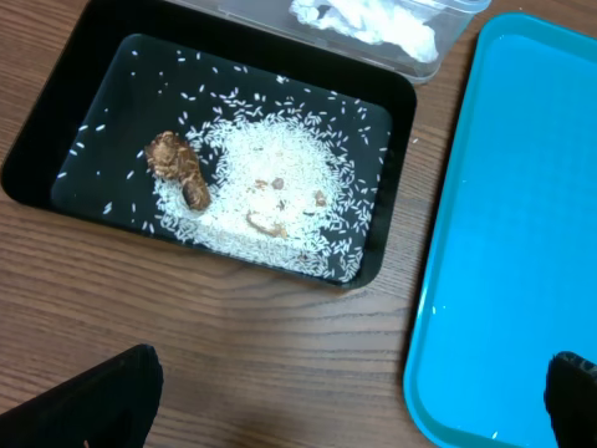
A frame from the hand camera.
the shallow black tray at <115, 20> up/down offset (gripper frame): up 0.078 m
the shallow black tray at <115, 20> approach depth from the fingertips: 0.299 m
the shallow black tray at <115, 20> L/R of the gripper: left
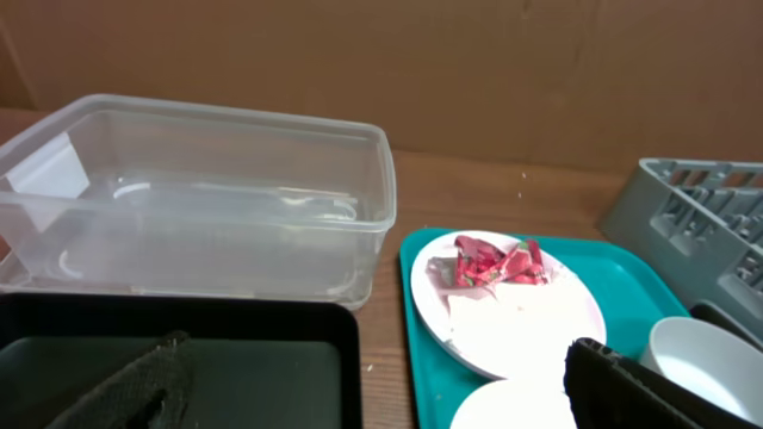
the black tray at <277, 359> up/down offset (gripper frame): down 0.164 m
the black tray at <277, 359> approach depth from the fingertips: 0.153 m
the teal tray at <634, 297> L/R of the gripper: right
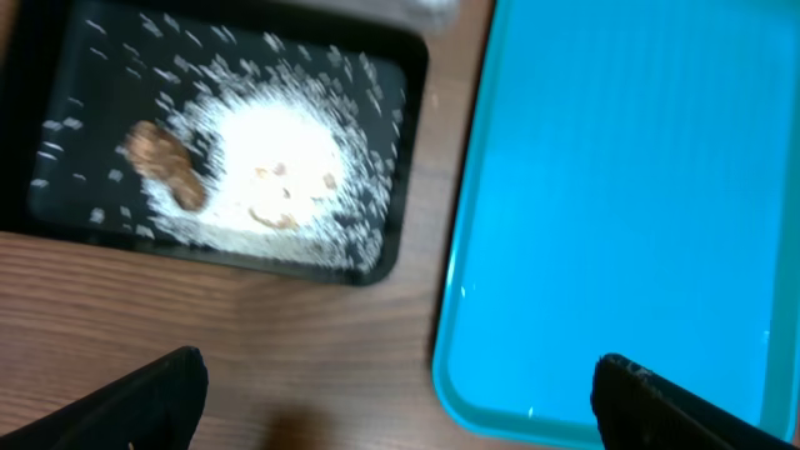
the shallow black tray at <38, 69> up/down offset (gripper frame): up 0.047 m
the shallow black tray at <38, 69> approach depth from the fingertips: 0.220 m
the shallow black tray at <38, 69> L/R of the gripper: left
